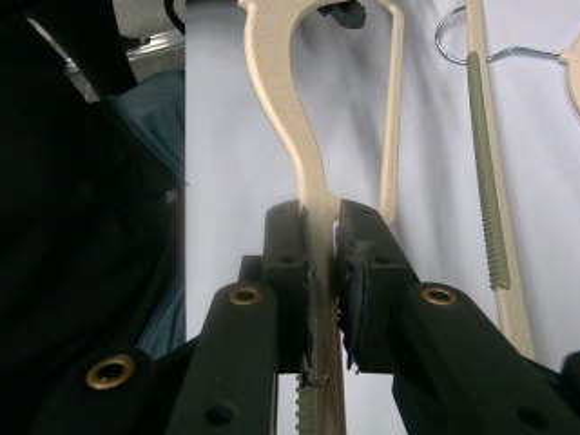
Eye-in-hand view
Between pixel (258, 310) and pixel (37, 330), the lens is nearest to pixel (258, 310).
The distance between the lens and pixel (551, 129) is 9.0 inches.
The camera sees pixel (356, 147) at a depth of 9.9 inches.
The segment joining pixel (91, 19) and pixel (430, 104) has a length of 14.3 inches.
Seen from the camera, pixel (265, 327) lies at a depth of 2.5 inches.
